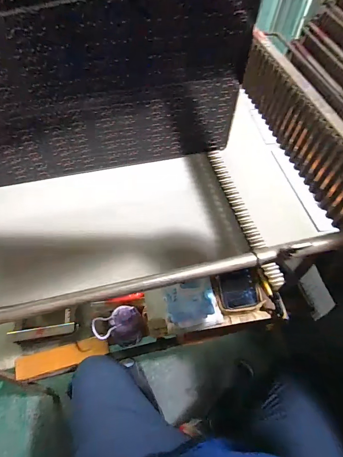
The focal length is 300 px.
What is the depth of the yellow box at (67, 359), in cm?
84.0
